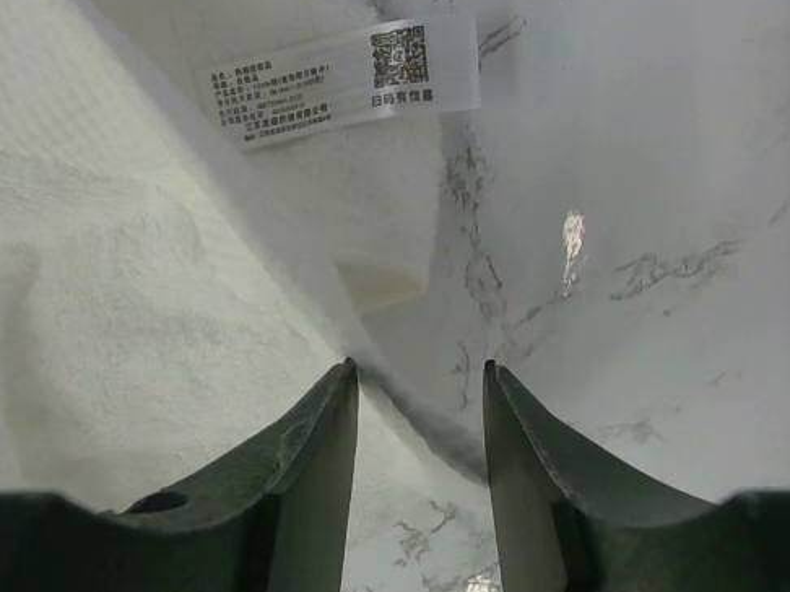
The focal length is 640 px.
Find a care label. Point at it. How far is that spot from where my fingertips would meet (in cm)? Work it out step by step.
Where the fingertips would meet: at (418, 381), depth: about 14.9 cm
Care label: at (405, 67), depth: about 17.2 cm
Forward = object depth - fingertip depth = 17.2 - 14.9 = 2.3 cm
Right of the fingertips: about -0.4 cm
Down from the fingertips: about -8.2 cm
Distance = sqrt(forward^2 + right^2 + down^2) = sqrt(2.3^2 + (-0.4)^2 + (-8.2)^2) = 8.5 cm
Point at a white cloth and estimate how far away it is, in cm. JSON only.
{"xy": [127, 295], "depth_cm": 20.3}
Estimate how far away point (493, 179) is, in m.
0.196
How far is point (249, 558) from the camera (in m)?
0.061
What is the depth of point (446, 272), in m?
0.205
